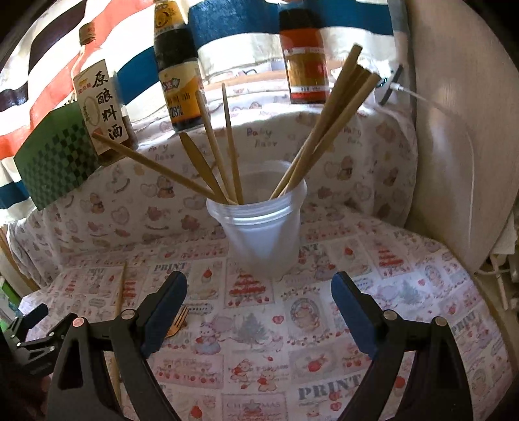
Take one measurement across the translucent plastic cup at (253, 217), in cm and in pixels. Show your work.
Real span ≈ 12.5 cm
Edge pixels: (247, 270), (261, 163)
Span in the image = √((261 − 247)² + (270 − 163)²) = 108 px
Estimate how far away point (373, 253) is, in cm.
21.7
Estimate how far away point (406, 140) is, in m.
0.218
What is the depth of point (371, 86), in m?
0.097
